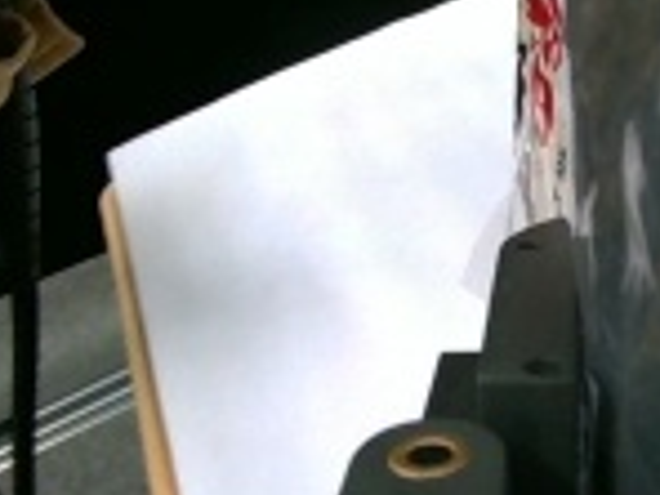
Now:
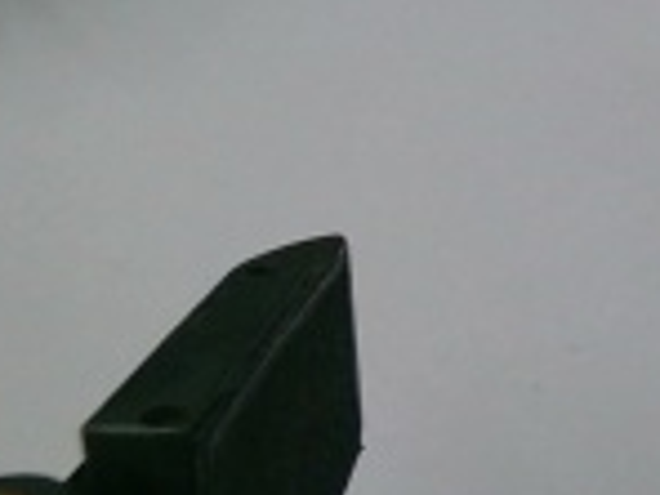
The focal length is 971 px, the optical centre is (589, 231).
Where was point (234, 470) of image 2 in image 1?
on the gripper
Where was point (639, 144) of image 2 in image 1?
out of view
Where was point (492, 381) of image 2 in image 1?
out of view
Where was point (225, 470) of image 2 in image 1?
on the gripper
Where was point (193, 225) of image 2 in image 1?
out of view
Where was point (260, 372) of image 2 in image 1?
on the gripper
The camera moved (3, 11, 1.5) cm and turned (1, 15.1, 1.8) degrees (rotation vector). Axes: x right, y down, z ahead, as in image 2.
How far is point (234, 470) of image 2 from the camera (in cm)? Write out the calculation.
In image 1: it moves with the camera, so can't triangulate
Depth by eye: about 6.8 cm
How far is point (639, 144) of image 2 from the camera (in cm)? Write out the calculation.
In image 1: out of view, so can't triangulate
Depth by eye: about 27.5 cm
